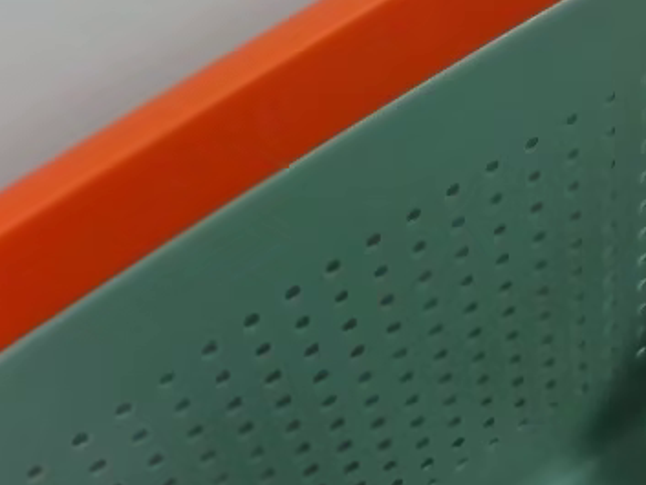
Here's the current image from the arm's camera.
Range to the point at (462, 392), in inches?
Approximately 11.0 in
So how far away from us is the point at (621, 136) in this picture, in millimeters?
Approximately 249 mm
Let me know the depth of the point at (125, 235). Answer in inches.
Approximately 7.2 in
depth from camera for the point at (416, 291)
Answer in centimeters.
Approximately 24.2 cm
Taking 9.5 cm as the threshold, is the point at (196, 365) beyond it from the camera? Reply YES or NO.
YES
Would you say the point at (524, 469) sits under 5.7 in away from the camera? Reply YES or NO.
NO
